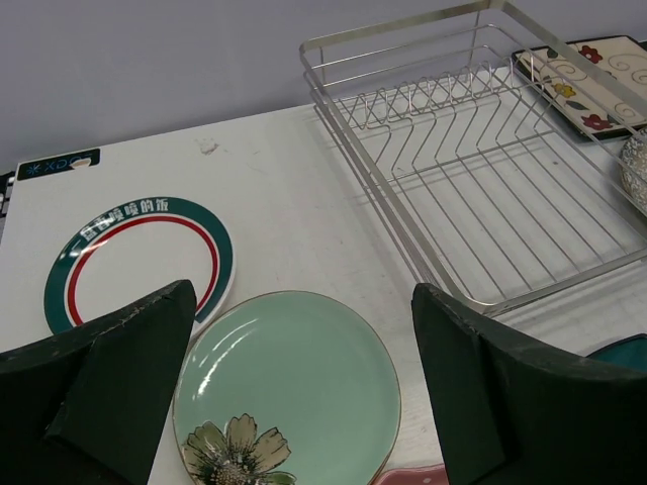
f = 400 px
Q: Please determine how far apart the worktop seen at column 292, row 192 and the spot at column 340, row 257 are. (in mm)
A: 114 millimeters
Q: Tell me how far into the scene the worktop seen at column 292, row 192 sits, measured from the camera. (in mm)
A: 507 millimeters
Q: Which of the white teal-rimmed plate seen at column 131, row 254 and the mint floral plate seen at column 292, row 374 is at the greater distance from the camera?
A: the white teal-rimmed plate
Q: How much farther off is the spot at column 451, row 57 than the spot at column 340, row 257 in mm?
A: 168 millimeters
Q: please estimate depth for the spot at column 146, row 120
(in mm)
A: 567 millimeters
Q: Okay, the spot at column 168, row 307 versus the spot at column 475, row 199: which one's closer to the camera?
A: the spot at column 168, row 307
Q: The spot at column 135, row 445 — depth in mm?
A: 104 millimeters
